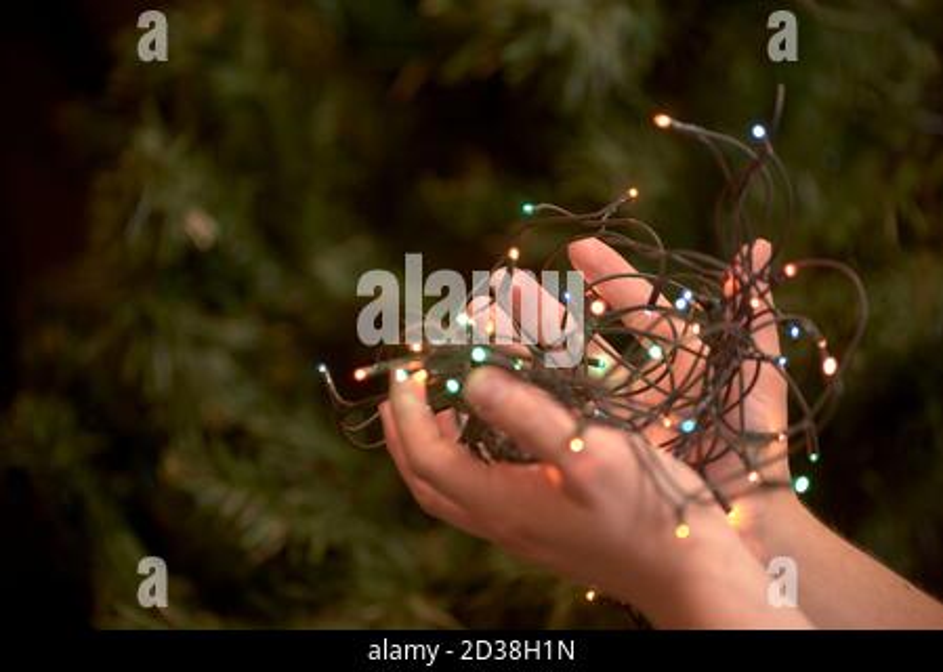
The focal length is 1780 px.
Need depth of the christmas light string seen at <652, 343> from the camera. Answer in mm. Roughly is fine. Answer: 858 mm.
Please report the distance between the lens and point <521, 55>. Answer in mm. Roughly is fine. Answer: 1137 mm.
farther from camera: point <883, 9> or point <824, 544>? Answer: Point <883, 9>.
